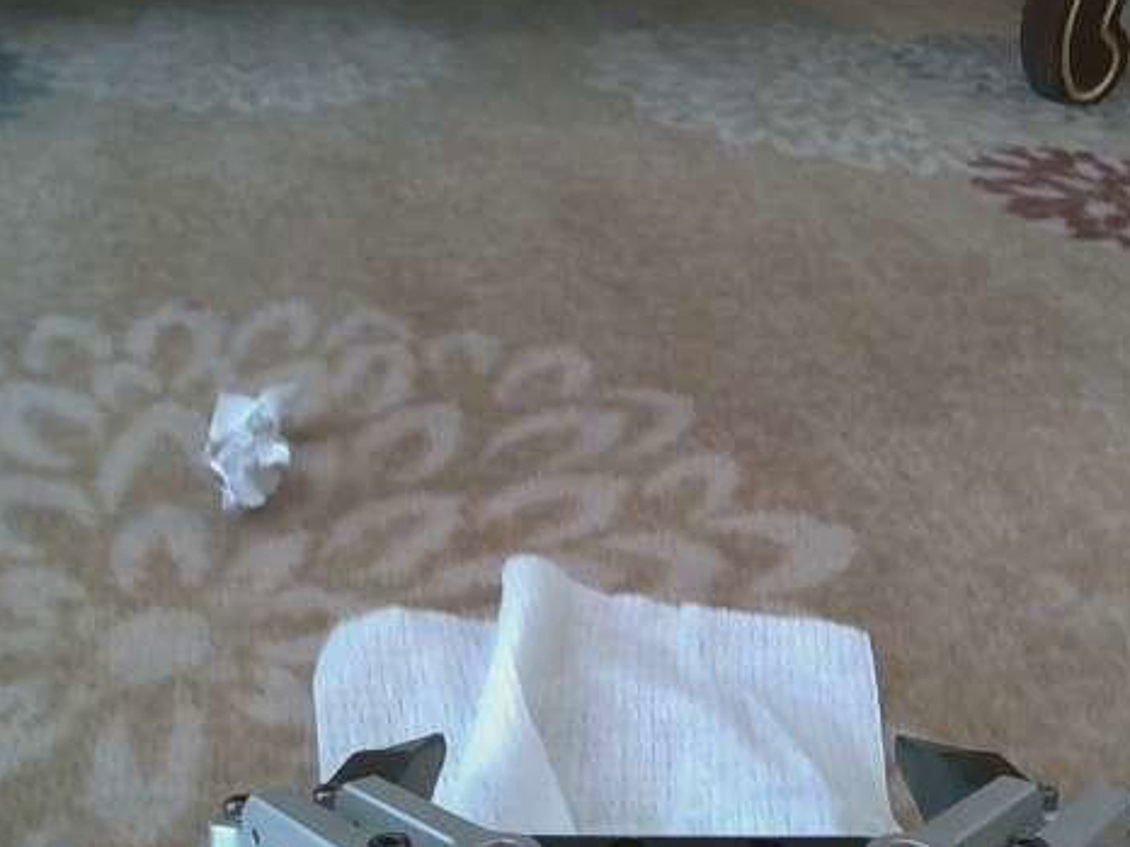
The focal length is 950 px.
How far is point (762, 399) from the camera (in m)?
0.412
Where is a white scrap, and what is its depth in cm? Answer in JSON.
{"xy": [246, 450], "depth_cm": 32.1}
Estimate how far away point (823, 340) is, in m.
0.460
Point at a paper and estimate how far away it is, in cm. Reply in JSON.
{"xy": [617, 688], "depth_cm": 26.8}
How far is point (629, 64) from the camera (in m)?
0.824
